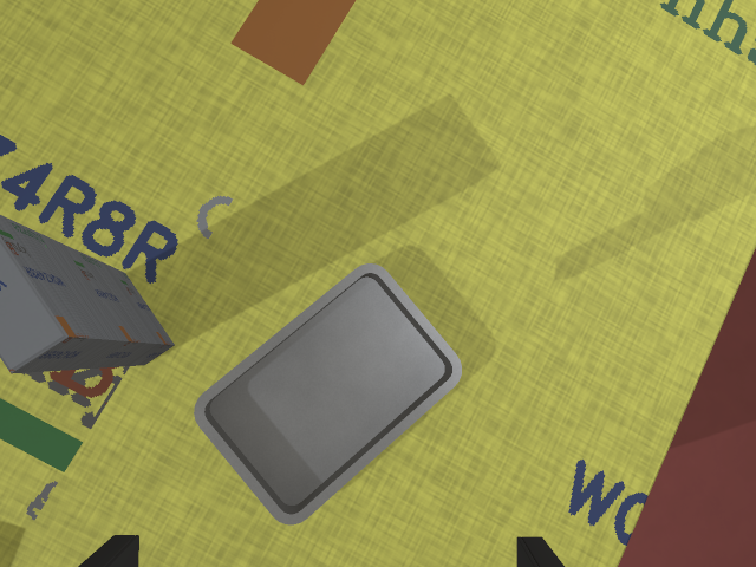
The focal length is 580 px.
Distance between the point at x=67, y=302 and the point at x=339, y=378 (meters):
0.135 m
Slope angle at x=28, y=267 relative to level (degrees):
89°
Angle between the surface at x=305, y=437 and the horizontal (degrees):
0°
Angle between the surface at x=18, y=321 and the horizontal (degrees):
0°
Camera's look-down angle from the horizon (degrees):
80°
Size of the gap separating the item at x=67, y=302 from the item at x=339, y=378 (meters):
0.026 m
